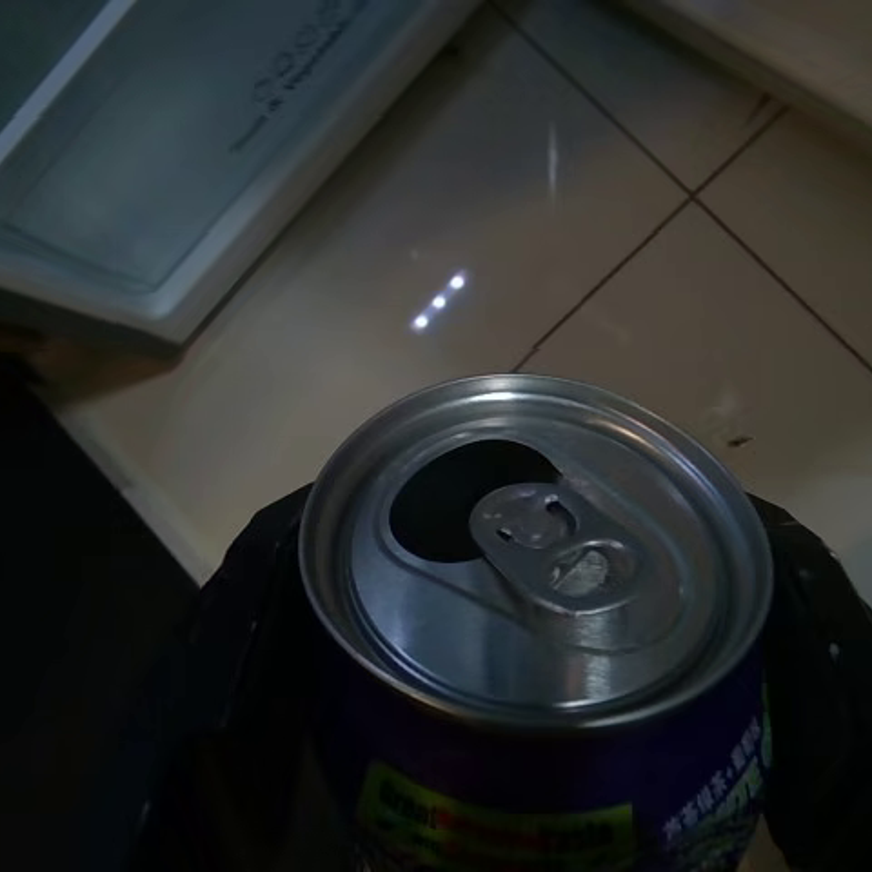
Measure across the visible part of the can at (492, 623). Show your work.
Actual span ≈ 4.2 cm
Edges: (320, 623), (763, 623)
Span in pixels = 763 - 320 = 443 px
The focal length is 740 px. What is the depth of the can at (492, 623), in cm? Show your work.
Distance from the camera = focal length × actual span / span in pixels = 740 × 4.2 / 443 = 7.0 cm
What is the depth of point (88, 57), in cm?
41.3
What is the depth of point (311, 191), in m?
0.657
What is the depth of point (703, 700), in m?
0.066
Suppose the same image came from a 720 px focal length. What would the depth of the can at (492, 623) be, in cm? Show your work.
Distance from the camera = focal length × actual span / span in pixels = 720 × 4.2 / 443 = 6.8 cm
